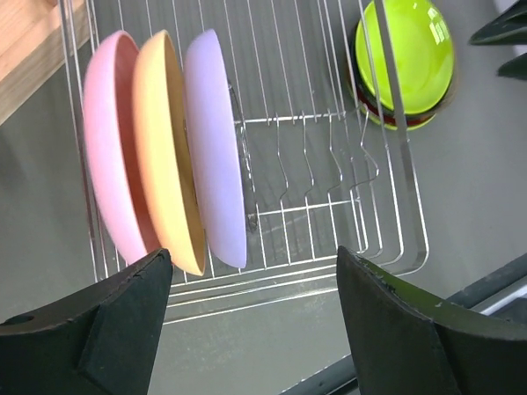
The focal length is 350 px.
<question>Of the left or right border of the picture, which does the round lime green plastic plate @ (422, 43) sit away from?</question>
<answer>Left.</answer>
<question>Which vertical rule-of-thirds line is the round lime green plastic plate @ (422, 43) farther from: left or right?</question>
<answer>Left.</answer>
